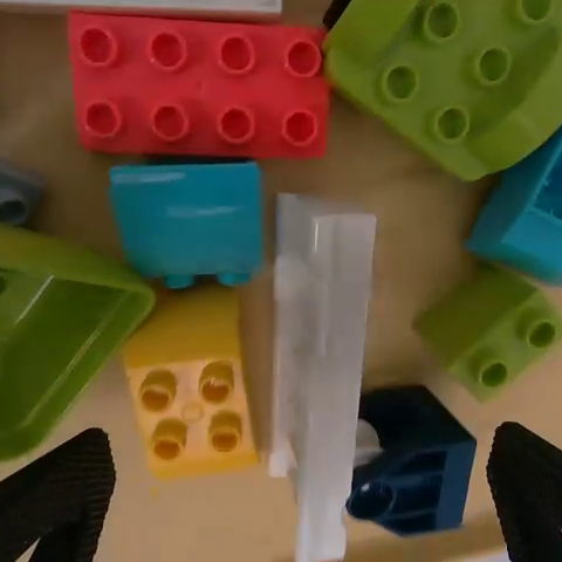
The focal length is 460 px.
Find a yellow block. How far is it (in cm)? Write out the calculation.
Location: (182, 360)
Endpoints: (130, 389), (243, 374)
Size in pixels = sqrt((243 - 130)^2 + (389 - 374)^2) = 114 px
Actual size: about 3.0 cm
Distance = focal length * actual size / size in pixels = 460 * 3.0 / 114 = 12.1 cm
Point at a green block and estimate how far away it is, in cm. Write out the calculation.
Location: (497, 322)
Endpoints: (445, 364), (538, 290)
Size in pixels = sqrt((538 - 445)^2 + (364 - 290)^2) = 119 px
Actual size: about 3.2 cm
Distance = focal length * actual size / size in pixels = 460 * 3.2 / 119 = 12.4 cm
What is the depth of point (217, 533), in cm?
17.0
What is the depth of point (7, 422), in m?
0.121
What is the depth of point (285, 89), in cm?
11.5
